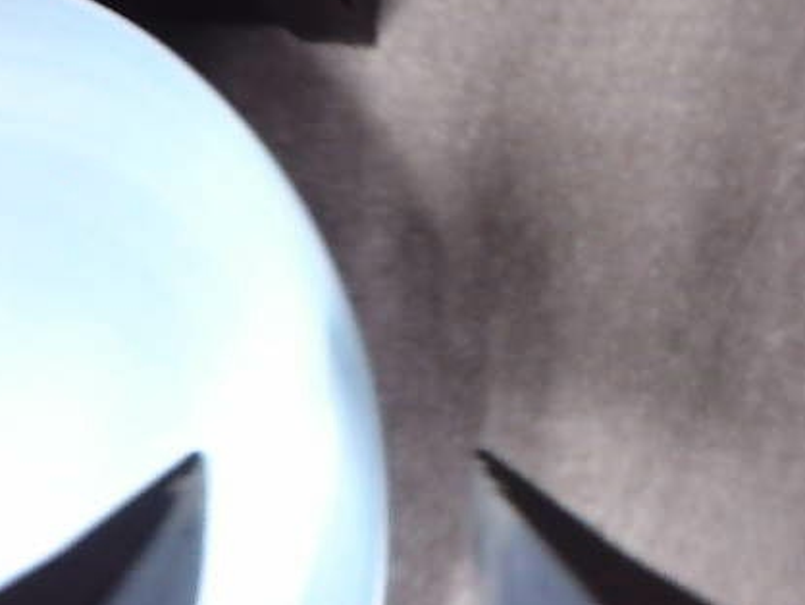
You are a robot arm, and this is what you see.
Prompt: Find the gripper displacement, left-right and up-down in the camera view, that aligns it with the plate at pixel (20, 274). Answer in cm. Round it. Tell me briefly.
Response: Shift 7cm to the left and 1cm up.

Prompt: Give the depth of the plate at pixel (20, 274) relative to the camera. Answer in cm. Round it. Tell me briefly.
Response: 19cm or so.

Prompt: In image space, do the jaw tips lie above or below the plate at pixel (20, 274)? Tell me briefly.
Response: In the photo, the jaw tips are below the plate at pixel (20, 274).

